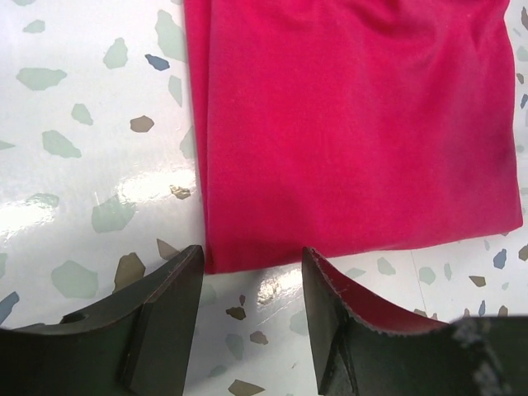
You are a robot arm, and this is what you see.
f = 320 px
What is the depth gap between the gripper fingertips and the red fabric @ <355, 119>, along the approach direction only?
It's 7.3cm.

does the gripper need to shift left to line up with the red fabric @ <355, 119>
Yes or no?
No.

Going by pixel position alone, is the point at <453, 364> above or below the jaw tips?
In the frame, the point at <453, 364> is below the jaw tips.

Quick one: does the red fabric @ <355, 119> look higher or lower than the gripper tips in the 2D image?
The red fabric @ <355, 119> is higher in the 2D image.

